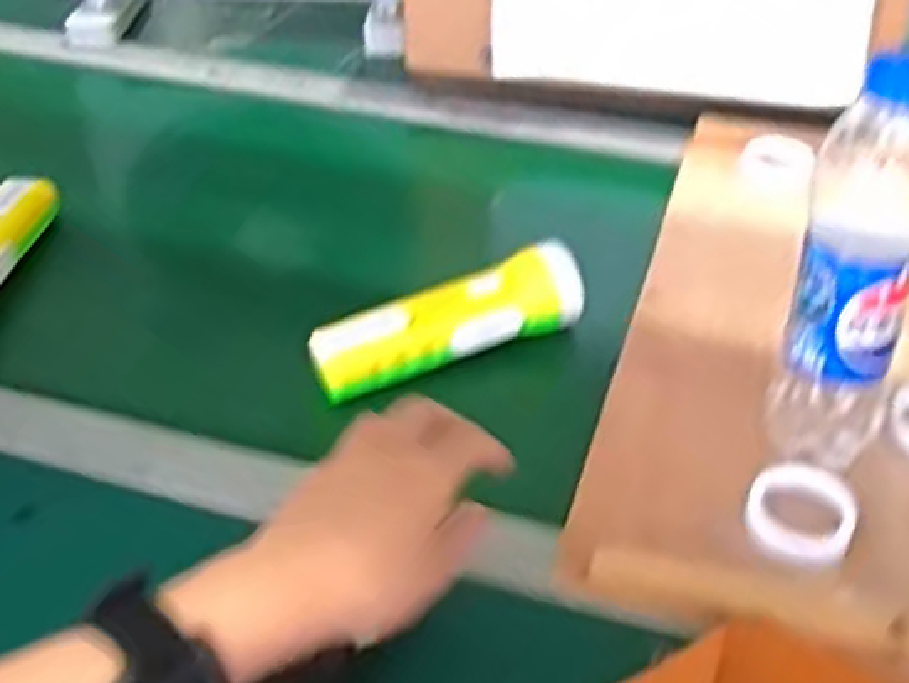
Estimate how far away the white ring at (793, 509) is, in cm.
56.7
